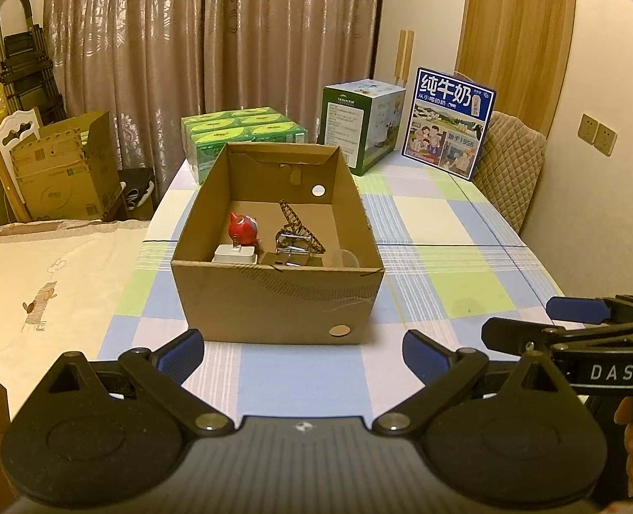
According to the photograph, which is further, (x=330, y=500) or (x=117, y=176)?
(x=117, y=176)

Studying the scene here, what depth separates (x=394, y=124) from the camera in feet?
2.681

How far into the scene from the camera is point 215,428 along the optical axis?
0.184ft

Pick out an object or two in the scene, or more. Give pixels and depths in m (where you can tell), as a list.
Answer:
- white plug adapter (233, 255)
- open brown cardboard box (276, 300): 0.316 m
- red round toy (243, 228): 0.446 m
- brown lattice model (297, 226): 0.557 m

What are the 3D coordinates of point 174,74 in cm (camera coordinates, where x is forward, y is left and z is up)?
(131.1, 74.1, 96.3)

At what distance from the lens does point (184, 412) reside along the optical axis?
6.0 cm

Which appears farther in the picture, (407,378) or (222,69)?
(222,69)

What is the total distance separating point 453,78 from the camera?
0.674 metres

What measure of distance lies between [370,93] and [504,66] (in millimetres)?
541

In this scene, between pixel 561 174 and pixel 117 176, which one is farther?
pixel 117 176

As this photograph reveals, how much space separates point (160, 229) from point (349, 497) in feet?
1.878

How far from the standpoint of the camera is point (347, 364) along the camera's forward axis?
361mm

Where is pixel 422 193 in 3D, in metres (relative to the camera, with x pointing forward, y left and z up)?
(0.721, -0.259, 0.155)

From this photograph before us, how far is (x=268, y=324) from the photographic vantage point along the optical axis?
341 mm

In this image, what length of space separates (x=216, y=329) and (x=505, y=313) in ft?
1.451

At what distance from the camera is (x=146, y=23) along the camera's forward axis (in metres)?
1.080

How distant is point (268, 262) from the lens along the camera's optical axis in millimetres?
454

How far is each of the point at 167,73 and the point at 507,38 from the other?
155.2 centimetres
